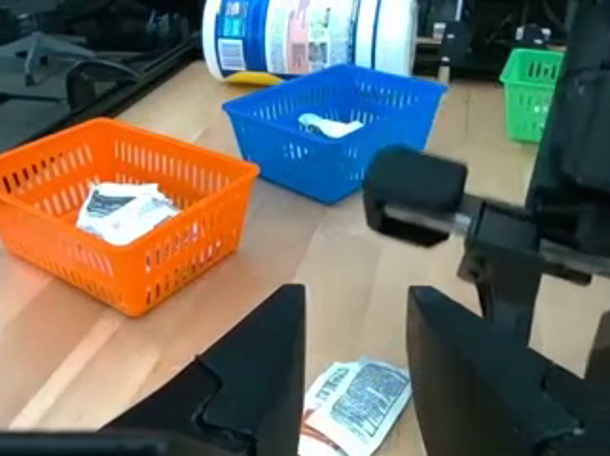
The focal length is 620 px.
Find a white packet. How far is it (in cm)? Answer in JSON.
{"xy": [355, 419], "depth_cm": 26.7}
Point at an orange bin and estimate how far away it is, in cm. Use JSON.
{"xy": [29, 184], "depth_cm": 41.0}
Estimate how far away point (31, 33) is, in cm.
317.0
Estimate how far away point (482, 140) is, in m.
0.56
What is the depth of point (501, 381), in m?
0.07
